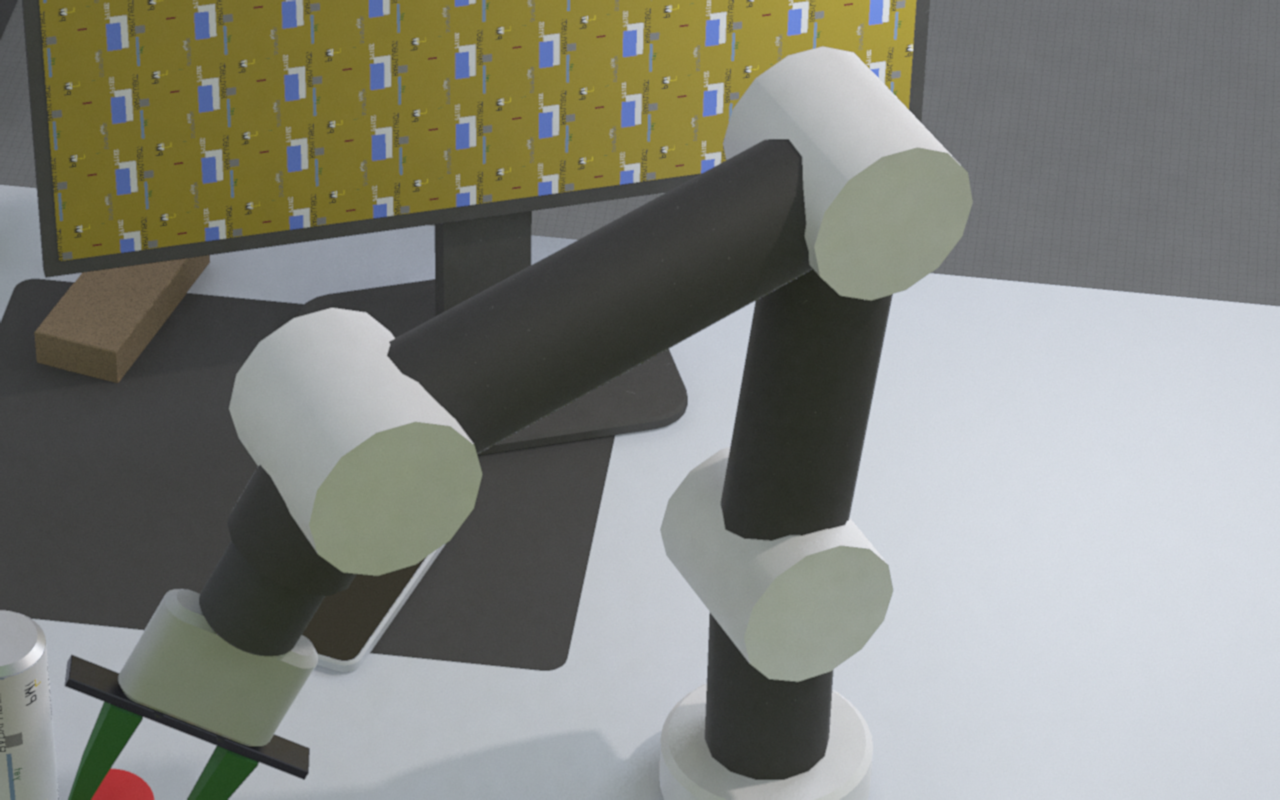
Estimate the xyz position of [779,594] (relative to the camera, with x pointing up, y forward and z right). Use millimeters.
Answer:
(-101, 2333, 72)

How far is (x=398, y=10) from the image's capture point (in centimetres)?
259.3

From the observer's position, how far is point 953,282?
285.8 centimetres

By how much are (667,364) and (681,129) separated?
157mm

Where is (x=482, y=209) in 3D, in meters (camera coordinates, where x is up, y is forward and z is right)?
(0.115, 2.698, -0.095)

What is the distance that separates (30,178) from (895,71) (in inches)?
63.35

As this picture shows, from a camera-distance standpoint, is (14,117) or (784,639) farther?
(14,117)

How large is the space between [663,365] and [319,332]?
2.117 feet

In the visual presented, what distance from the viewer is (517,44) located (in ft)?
8.63

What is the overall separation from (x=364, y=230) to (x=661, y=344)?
1.743 ft

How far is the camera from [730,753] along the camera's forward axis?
8.005 ft

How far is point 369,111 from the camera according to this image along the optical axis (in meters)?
2.63

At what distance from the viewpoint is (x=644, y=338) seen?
2176 mm

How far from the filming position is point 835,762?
245.5 cm

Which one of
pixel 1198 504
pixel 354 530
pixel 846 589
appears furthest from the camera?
pixel 1198 504

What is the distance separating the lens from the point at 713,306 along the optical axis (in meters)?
2.19

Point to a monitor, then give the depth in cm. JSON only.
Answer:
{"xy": [406, 132], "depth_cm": 264.8}
